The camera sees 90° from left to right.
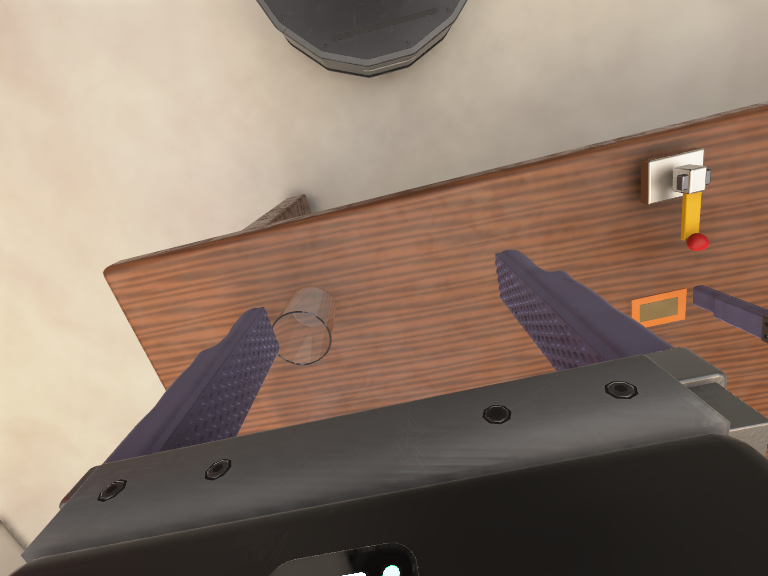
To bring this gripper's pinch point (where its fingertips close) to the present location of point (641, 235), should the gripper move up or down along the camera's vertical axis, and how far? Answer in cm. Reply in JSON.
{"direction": "up", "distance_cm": 8.0}

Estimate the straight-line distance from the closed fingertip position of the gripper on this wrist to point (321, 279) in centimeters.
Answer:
37.9

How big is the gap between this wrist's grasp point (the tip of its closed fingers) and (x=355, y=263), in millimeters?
365

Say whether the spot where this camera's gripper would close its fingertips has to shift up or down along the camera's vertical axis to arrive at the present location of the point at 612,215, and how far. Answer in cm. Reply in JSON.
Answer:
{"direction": "up", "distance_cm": 10.6}

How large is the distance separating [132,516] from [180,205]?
141.6 centimetres

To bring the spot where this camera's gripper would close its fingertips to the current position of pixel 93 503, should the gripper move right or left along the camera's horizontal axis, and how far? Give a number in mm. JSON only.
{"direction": "left", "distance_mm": 51}

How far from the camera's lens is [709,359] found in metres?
0.61

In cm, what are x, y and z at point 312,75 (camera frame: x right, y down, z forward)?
(-21.4, -63.5, 115.4)

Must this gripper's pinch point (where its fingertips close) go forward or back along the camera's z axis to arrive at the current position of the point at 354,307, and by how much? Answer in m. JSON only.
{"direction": "forward", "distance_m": 0.386}

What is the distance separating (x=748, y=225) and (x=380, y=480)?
0.70 m

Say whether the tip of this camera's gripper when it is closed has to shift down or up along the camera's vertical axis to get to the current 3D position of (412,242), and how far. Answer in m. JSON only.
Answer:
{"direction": "up", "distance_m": 0.070}

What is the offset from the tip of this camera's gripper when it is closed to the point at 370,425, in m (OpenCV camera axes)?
(-0.002, 0.018, -0.115)

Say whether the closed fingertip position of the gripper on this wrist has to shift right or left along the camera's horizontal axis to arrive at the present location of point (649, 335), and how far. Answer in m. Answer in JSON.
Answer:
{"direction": "right", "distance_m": 0.065}

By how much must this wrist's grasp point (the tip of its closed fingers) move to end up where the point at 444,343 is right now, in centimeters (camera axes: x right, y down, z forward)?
(9.4, 7.9, 41.1)

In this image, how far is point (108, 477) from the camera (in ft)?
0.25

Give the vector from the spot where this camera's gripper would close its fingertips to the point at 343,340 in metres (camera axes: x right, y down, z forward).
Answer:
(-0.061, 0.073, 0.406)

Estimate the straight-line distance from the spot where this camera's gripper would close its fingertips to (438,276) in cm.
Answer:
37.9

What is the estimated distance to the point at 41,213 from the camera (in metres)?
1.29

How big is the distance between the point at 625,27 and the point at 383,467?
149.6cm

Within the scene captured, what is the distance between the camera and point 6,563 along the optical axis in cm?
178.2
